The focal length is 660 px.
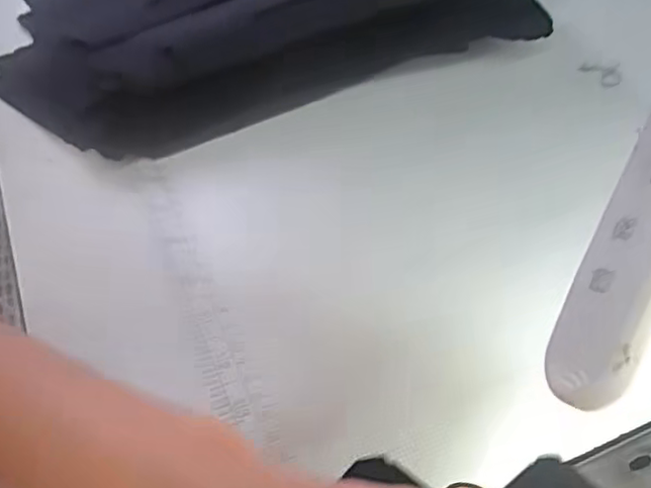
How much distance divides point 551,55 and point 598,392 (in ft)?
1.100

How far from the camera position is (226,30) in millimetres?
401

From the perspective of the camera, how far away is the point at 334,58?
1.336 ft

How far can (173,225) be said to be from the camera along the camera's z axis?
1.123 ft

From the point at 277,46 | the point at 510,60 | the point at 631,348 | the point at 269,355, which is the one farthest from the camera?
the point at 510,60

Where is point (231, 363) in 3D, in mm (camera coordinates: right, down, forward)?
(-40, 52, 283)

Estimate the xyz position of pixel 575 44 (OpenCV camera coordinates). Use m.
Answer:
(0.160, -0.127, 0.421)

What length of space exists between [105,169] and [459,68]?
0.233m

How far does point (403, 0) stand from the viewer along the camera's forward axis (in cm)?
40.8

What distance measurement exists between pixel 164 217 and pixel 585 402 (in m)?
0.253

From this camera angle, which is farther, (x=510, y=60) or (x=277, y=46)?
(x=510, y=60)

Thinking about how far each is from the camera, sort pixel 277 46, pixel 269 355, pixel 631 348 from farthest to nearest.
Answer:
pixel 277 46 → pixel 269 355 → pixel 631 348

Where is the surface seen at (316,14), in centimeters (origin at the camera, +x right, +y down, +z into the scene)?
(-0.5, -13.9, 40.8)

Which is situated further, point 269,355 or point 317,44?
point 317,44

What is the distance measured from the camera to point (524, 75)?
0.430 m

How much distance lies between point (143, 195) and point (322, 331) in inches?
5.34

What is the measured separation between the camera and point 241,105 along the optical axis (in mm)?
393

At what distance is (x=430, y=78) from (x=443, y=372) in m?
0.227

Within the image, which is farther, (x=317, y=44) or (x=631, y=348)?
(x=317, y=44)

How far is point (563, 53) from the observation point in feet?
1.383

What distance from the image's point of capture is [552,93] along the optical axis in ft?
1.402

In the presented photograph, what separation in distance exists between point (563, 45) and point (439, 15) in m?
0.082

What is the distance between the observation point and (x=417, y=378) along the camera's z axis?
27.7 centimetres
